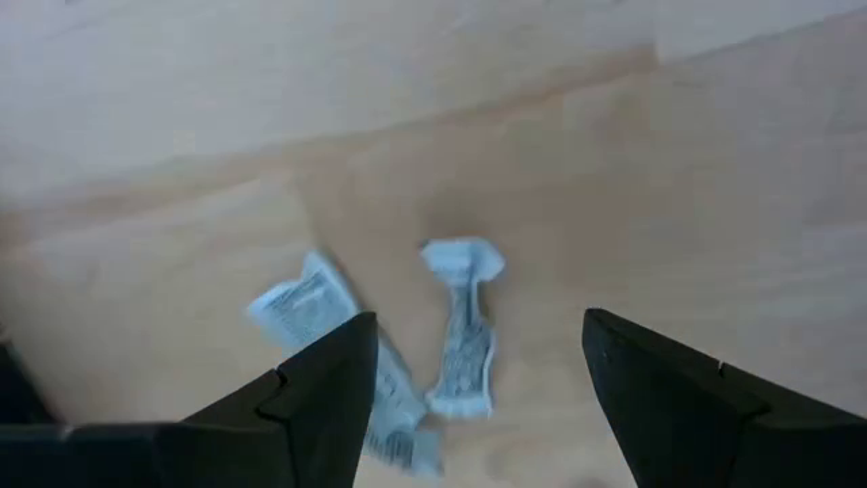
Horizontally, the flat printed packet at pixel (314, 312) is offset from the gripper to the left.
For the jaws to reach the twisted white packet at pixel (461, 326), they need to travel 3 millimeters left, 8 millimeters down and 13 millimeters forward.
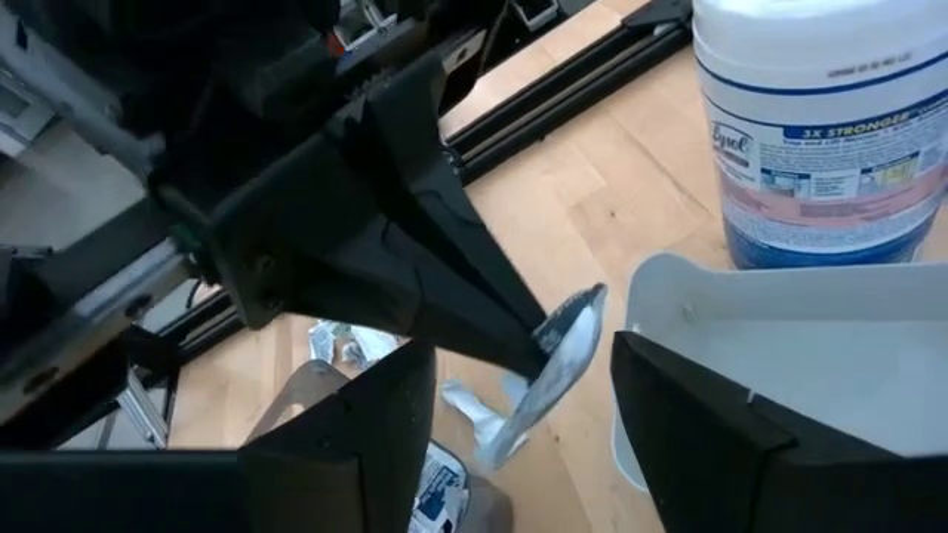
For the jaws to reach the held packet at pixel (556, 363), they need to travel 8 millimeters right, 3 millimeters down and 0 millimeters back.
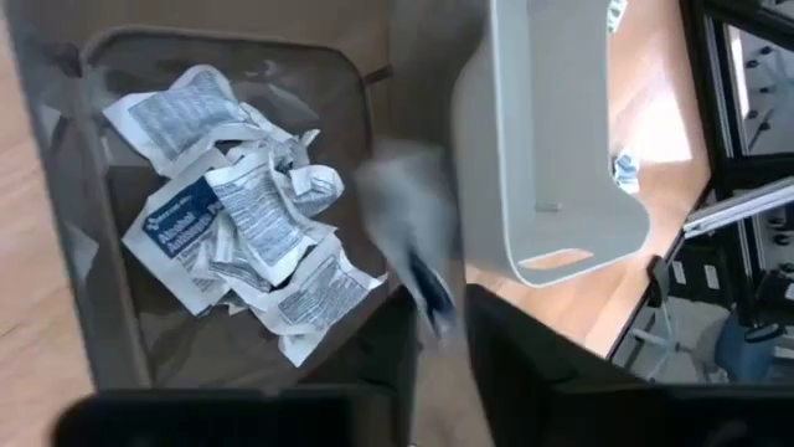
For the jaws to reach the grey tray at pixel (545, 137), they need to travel 93 millimeters right, 18 millimeters up and 196 millimeters forward.
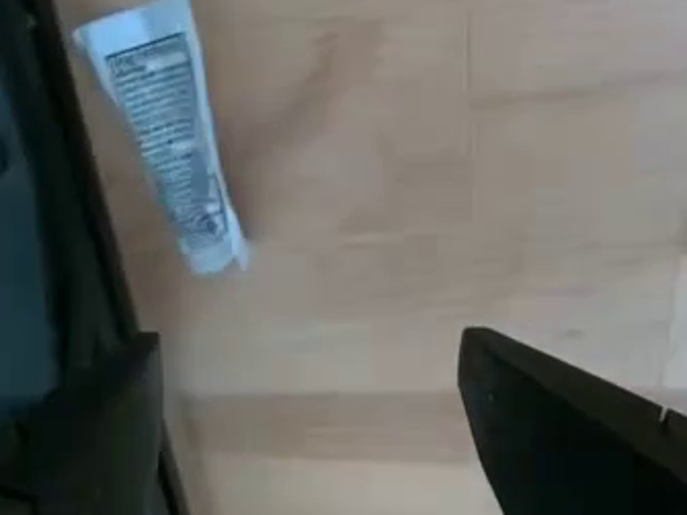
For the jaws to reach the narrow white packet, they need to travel 26 millimeters left, 29 millimeters up and 44 millimeters forward.
